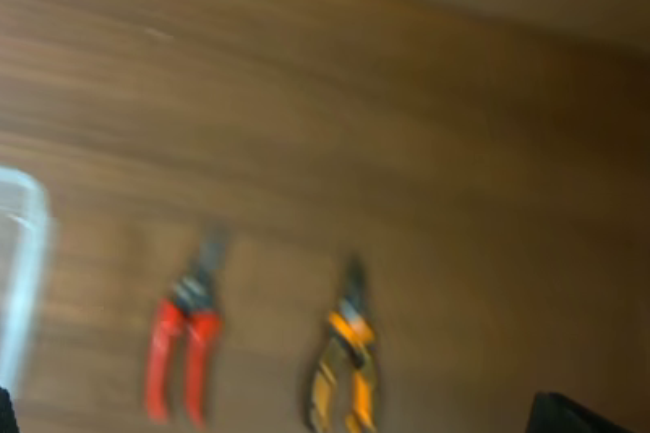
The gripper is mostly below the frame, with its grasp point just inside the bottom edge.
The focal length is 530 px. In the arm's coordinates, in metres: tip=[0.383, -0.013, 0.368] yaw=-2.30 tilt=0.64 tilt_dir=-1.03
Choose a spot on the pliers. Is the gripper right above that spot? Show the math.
Pliers: pixel (188, 312)
Going straight down, the gripper lands at: (178, 336)
Error right in the image ≈ 0.008 m
Error up in the image ≈ 0.021 m
Image right, in the arm's axes = (cos(yaw), sin(yaw)) = (cos(-2.30), sin(-2.30)) = (-0.666, -0.746)
Image up, in the arm's axes = (-sin(yaw), cos(yaw)) = (0.746, -0.666)
Move = error right · image right + error up · image up = 0.008 · (-0.666, -0.746) + 0.021 · (0.746, -0.666) = (0.010, -0.020) m
Goal = tip + move = (0.383, -0.013) + (0.010, -0.020) = (0.393, -0.033) m
Distance to move = √(0.010² + (-0.020)²) = 0.022 m
Lined up (within 0.02 m)? 0.022 ≥ 0.02, so no
